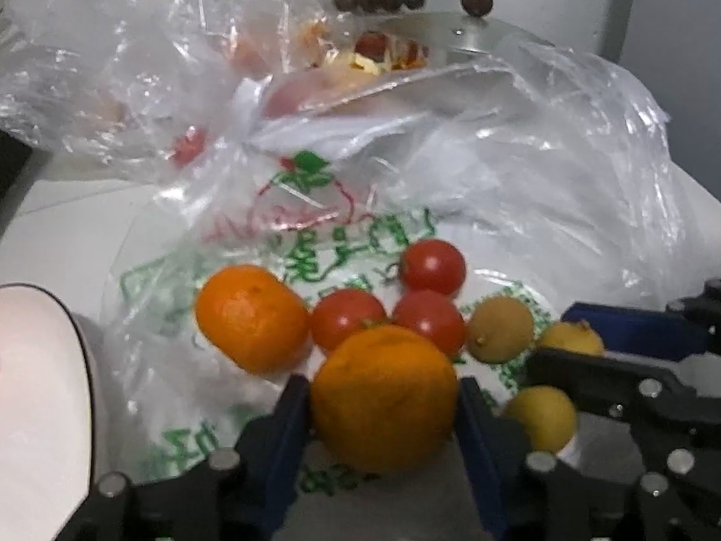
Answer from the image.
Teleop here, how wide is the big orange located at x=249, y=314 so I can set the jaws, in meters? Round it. 0.04 m
